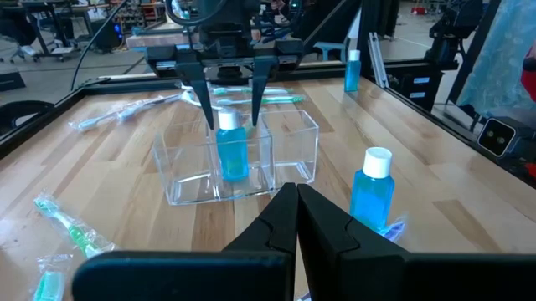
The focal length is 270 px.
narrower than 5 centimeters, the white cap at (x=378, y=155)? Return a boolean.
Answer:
true
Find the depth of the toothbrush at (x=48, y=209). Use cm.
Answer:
34.4 centimeters
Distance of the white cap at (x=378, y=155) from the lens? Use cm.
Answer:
24.6 centimeters
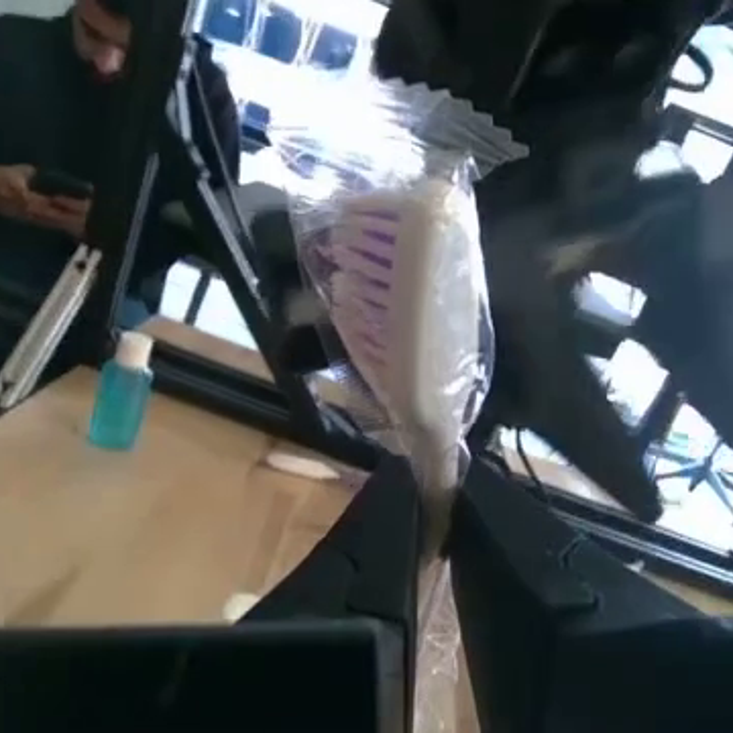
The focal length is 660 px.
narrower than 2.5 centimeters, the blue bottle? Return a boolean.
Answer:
false
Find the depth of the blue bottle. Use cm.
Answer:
47.2 centimeters
